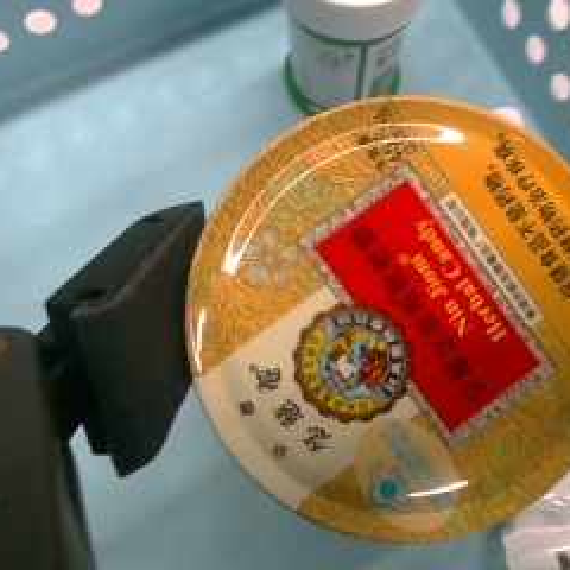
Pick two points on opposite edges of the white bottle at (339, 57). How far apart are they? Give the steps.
True size ≈ 3.4 cm
Edges: (288, 57), (397, 57)
Size in the image = 397 - 288 = 109 px
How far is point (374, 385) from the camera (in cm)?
7.3
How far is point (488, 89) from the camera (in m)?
0.182
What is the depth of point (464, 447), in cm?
7.4
